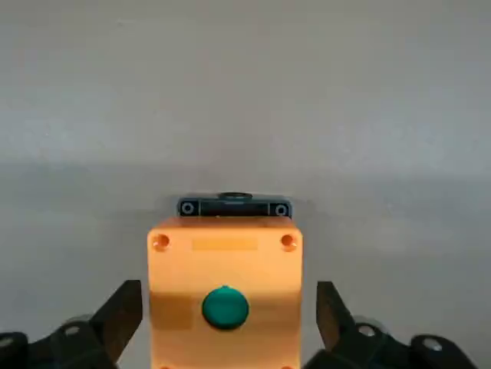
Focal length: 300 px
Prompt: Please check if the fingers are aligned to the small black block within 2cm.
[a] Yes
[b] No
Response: b

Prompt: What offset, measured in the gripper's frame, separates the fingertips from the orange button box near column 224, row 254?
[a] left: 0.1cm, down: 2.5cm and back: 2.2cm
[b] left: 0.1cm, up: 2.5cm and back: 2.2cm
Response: b

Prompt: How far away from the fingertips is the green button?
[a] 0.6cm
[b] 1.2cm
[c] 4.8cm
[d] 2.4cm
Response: d

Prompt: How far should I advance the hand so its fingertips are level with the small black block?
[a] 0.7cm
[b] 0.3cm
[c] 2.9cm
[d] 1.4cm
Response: c

